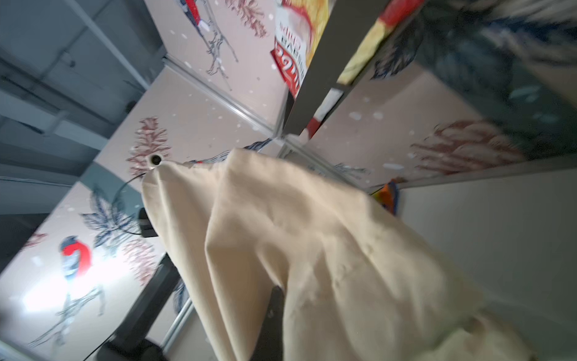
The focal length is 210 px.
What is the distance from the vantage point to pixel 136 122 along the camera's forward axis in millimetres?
798

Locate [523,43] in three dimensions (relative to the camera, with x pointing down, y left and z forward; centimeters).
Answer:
(-15.7, -28.8, 25.6)

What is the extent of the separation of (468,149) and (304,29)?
0.40 metres

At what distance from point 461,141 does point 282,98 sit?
1.537ft

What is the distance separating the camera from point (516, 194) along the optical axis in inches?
13.15

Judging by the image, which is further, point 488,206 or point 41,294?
point 41,294

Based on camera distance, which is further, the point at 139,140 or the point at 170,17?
the point at 139,140

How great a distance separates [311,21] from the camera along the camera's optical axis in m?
0.24

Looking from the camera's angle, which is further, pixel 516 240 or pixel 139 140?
pixel 139 140

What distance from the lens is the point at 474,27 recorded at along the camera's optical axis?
26.8cm

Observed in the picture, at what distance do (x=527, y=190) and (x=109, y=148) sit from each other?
3.766ft

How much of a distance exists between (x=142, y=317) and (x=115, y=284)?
42.1 centimetres

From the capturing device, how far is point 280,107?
2.305ft

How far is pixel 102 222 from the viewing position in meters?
0.74

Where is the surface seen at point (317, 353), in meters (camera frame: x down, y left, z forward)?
(0.086, -0.015, 0.112)

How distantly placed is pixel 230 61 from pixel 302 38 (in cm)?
45.2

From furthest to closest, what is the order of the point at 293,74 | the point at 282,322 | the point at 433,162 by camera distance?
1. the point at 433,162
2. the point at 293,74
3. the point at 282,322

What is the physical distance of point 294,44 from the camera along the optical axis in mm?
295

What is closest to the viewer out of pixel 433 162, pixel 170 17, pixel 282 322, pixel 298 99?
pixel 282 322

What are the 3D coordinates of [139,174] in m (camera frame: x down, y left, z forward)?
(-0.023, 0.569, 0.781)

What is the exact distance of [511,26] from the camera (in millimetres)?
249

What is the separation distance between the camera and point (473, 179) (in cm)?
41.9

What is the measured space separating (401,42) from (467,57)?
0.307 feet
